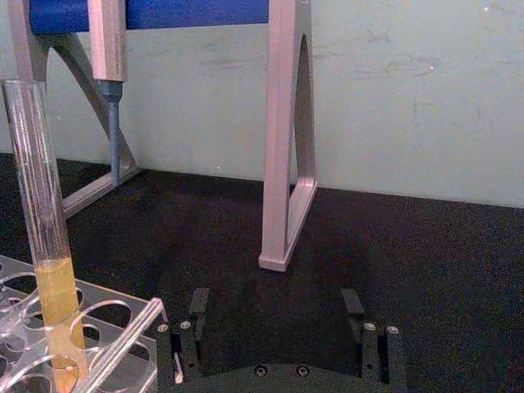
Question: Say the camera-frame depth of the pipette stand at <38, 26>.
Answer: 32.4 centimetres

